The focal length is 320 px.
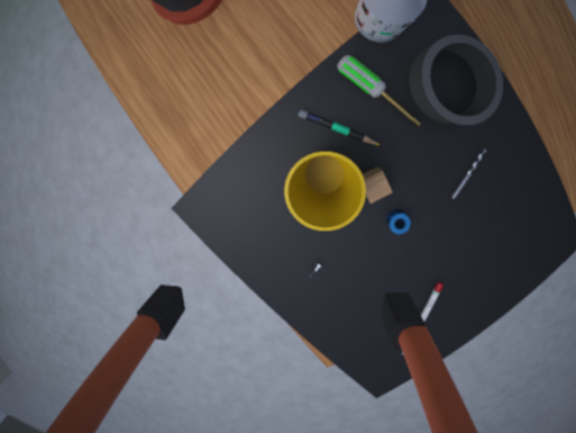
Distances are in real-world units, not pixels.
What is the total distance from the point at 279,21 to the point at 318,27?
0.144ft

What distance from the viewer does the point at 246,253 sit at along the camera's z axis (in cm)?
39.9

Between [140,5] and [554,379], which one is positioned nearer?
[140,5]

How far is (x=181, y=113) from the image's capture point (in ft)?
1.16

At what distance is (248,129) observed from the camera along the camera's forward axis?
351 millimetres

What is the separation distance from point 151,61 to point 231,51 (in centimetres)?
10.4

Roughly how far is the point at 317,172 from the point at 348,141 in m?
0.05

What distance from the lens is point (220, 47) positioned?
325 mm

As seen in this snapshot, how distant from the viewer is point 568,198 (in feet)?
1.08

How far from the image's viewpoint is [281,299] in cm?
41.5

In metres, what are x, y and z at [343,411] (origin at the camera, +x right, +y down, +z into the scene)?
(0.265, 0.959, 1.373)

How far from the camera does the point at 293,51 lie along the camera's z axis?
0.32 m

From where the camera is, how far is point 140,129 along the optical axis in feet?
1.19

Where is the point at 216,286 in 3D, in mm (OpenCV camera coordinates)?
(-278, 269, 1205)

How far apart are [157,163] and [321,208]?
92.2cm

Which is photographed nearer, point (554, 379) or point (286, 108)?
point (286, 108)
